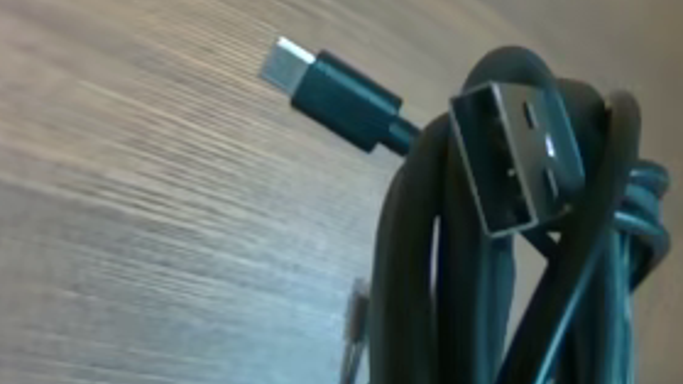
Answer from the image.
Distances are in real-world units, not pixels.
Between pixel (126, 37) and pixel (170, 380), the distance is 12.9 cm.
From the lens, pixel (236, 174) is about 32.5 cm away.
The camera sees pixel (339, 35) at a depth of 34.8 cm.
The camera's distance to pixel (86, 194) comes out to 29.2 cm.
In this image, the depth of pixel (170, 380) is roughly 31.6 cm.
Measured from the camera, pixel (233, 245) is 32.7 cm away.
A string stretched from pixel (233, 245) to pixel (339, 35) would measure 10.1 cm.
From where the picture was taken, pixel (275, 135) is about 33.4 cm away.
